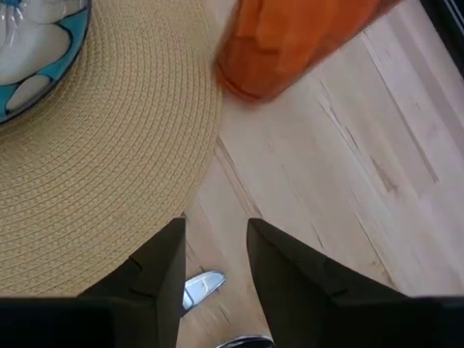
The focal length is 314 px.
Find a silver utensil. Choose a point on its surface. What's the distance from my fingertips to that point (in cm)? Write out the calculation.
Where the fingertips would meet: at (217, 230), depth ≈ 10.9 cm
Silver utensil: at (204, 287), depth ≈ 22.4 cm
Forward = object depth − fingertip depth = 22.4 − 10.9 = 11.5 cm
Right of the fingertips ≈ 0.2 cm
Down from the fingertips ≈ 6.0 cm
Total distance = √(forward² + right² + down²) = √(11.5² + 0.2² + 6.0²) = 13.0 cm
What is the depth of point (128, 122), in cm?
22.9
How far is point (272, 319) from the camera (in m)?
0.082
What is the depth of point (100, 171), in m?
0.214
